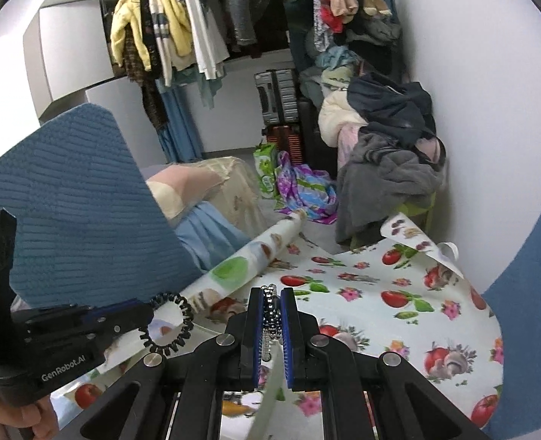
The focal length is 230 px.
Guess how far the spot at <246, 178> is from the lens. I need it in metres. No need to be exact. 0.91
What's the z-distance of the spot at <390, 169> from the camera, in metres? No need to be exact. 0.66
distance from camera to the spot at <183, 45>, in metres? No need to be exact. 1.05
How much is the distance from the spot at <197, 153> to the spot at <390, 169>, in metres? No need to be exact. 2.22
I want to know how far the spot at <345, 349> is from the camera. I need it in metres. No need to be exact. 0.07
